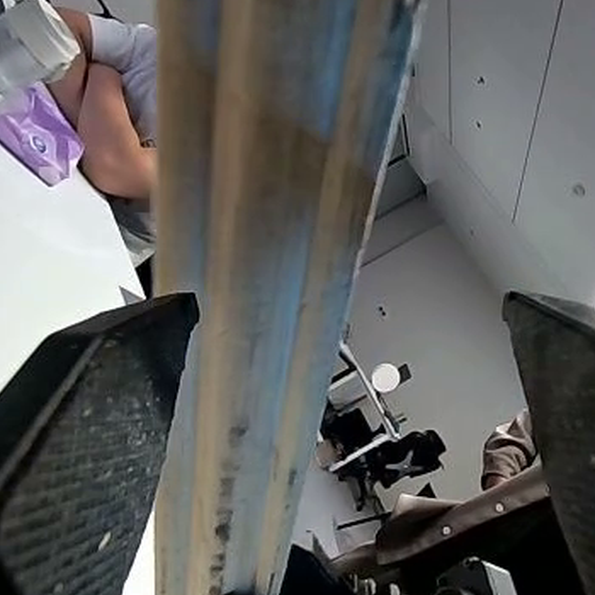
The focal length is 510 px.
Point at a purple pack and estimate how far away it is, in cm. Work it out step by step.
Pixel: (31, 124)
Edges: (12, 153), (64, 118)
Size in the image = √((64 − 12)² + (153 − 118)²) = 63 px
Real size ≈ 8.8 cm
Depth = focal length × real size ÷ size in the image = 510 × 8.8 ÷ 63 = 71.2 cm
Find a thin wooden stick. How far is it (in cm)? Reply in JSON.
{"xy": [283, 70], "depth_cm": 8.0}
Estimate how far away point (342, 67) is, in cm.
8.0
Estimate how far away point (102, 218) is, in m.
0.890
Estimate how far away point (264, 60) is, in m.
0.080
